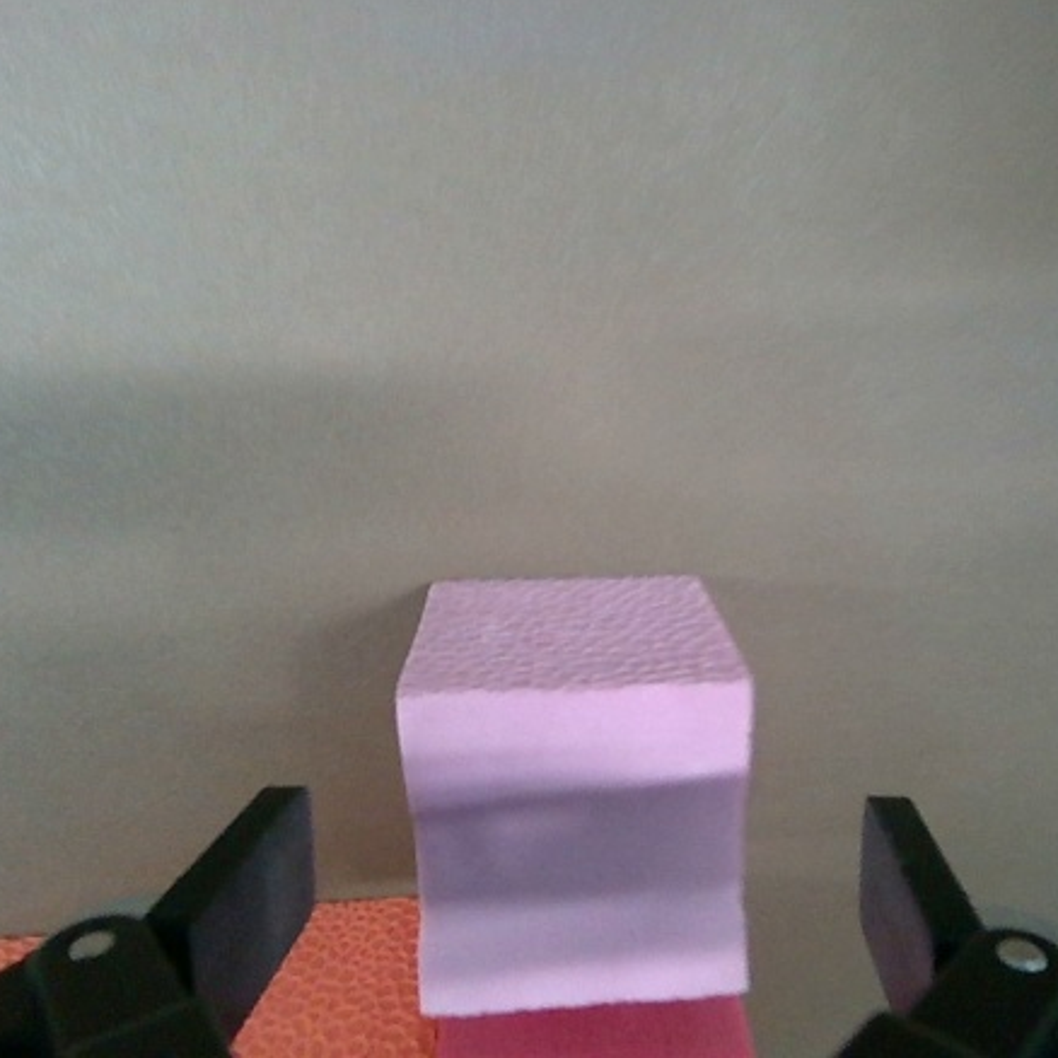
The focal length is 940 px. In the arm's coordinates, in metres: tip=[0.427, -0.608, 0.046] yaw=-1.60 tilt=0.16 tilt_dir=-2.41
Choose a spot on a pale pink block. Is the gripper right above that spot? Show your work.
Pale pink block: pixel (573, 781)
Going straight down, the gripper lands at: (588, 842)
Gap right in the picture ~ -0.002 m
Gap up in the picture ~ 0.014 m
Picture right, in the arm's axes = (cos(yaw), sin(yaw)) = (cos(-1.60), sin(-1.60)) = (-0.029, -1.000)
Picture up, in the arm's axes = (-sin(yaw), cos(yaw)) = (1.000, -0.029)
Move = gap right * picture right + gap up * picture up = -0.002 * (-0.029, -1.000) + 0.014 * (1.000, -0.029) = (0.014, 0.002) m
Goal = tip + move = (0.427, -0.608) + (0.014, 0.002) = (0.441, -0.606) m
Length of the move = sqrt(0.014**2 + 0.002**2) = 0.014 m
Lined up (within 0.02 m)? 0.014 < 0.02, so yes
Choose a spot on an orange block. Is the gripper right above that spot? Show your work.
Orange block: pixel (329, 998)
Going straight down, the gripper lands at: (588, 842)
Gap right in the picture ~ -0.055 m
Gap up in the picture ~ -0.048 m
Picture right, in the arm's axes = (cos(yaw), sin(yaw)) = (cos(-1.60), sin(-1.60)) = (-0.029, -1.000)
Picture up, in the arm's axes = (-sin(yaw), cos(yaw)) = (1.000, -0.029)
Move = gap right * picture right + gap up * picture up = -0.055 * (-0.029, -1.000) + (-0.048) * (1.000, -0.029) = (-0.046, 0.056) m
Goal = tip + move = (0.427, -0.608) + (-0.046, 0.056) = (0.381, -0.552) m
Length of the move = sqrt((-0.046)**2 + 0.056**2) = 0.072 m
Lined up (within 0.02 m)? 0.072 >= 0.02, so no
